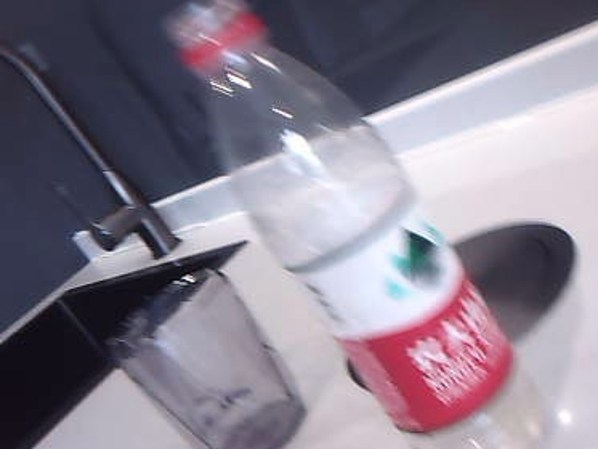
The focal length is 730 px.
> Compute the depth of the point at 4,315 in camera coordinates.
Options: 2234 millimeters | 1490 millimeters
1490 millimeters
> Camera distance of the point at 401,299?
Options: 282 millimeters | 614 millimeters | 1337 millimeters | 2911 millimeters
282 millimeters
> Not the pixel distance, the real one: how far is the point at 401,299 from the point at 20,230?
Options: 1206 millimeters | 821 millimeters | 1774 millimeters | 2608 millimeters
1206 millimeters
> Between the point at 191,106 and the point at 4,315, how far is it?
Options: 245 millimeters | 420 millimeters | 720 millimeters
720 millimeters
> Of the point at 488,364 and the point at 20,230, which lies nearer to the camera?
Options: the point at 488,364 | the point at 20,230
the point at 488,364
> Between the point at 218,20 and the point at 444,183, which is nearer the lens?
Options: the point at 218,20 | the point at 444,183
the point at 218,20
